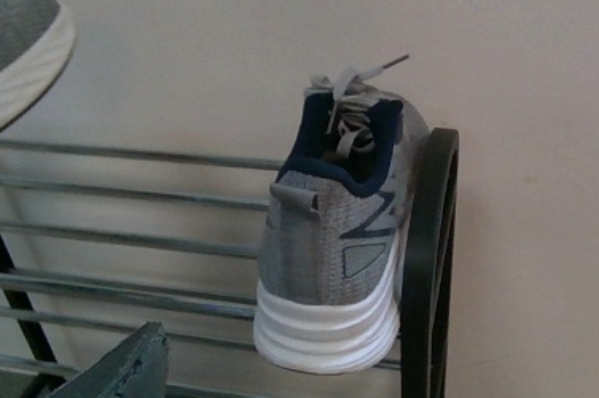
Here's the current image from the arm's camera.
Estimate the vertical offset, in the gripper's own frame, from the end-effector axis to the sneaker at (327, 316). Go 13.9cm down.
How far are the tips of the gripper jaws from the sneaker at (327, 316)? 22.4cm in a straight line.
